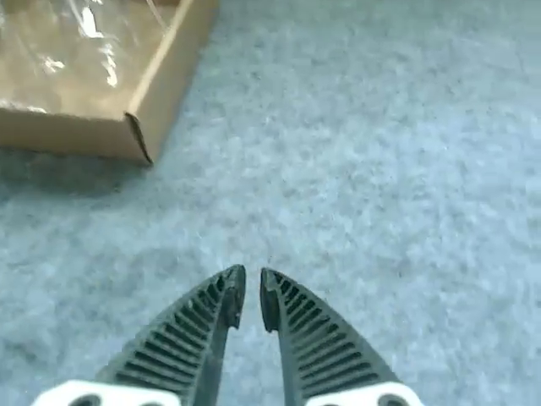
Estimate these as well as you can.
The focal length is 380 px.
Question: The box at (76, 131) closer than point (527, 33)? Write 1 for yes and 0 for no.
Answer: 1

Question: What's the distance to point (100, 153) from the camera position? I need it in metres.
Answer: Close to 0.21 metres.

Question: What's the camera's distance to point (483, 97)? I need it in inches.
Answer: Estimated at 9 inches.

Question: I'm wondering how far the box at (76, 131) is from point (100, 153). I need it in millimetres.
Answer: Roughly 19 millimetres.

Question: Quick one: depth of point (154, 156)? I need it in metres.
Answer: It's roughly 0.21 metres from the lens.

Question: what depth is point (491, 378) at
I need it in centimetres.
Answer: Approximately 15 centimetres.

